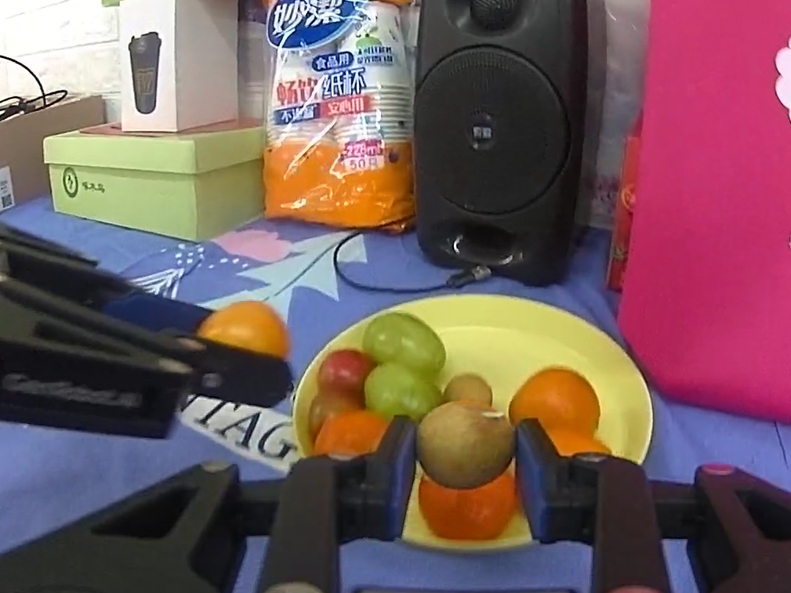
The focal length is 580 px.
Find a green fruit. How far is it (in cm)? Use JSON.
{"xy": [406, 340], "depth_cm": 31.4}
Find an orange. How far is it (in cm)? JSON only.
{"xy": [558, 396], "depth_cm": 26.7}
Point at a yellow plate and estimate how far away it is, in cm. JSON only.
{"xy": [502, 340], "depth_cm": 36.6}
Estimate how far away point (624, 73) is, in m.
0.466
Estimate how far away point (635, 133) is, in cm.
38.1
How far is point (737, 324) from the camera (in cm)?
28.9
